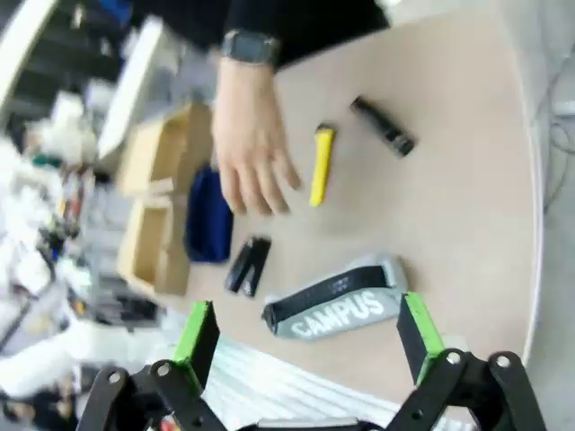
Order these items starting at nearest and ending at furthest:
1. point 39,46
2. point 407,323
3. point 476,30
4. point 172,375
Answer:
point 172,375 → point 407,323 → point 476,30 → point 39,46

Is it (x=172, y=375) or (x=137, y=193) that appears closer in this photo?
(x=172, y=375)

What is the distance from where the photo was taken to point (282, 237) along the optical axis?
0.586 meters

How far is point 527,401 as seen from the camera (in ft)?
0.220

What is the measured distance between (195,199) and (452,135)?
1.646ft

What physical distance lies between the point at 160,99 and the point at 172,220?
7.561ft

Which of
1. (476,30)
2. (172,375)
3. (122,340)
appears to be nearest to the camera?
(172,375)

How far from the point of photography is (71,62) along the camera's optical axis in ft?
16.019

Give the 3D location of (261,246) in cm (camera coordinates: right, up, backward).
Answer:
(-4.7, -4.5, -59.4)

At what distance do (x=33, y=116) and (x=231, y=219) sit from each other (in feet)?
20.643

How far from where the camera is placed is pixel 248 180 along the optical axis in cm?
37.9

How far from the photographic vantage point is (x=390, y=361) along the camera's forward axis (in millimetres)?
396

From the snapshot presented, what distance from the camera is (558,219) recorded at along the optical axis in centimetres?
90.8

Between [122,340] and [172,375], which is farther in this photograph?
[122,340]

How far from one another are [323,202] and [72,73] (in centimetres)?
676.5

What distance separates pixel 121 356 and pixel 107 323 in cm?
153.7

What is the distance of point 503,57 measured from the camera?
13.53 inches

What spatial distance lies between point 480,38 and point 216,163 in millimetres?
648

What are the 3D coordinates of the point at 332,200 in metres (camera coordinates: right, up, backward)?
(0.073, 0.034, -0.522)

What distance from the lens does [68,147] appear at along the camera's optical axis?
11.714 feet

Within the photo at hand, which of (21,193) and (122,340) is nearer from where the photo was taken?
(122,340)

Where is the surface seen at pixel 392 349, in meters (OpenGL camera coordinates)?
(0.139, -0.170, -0.399)

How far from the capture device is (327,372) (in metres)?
0.461
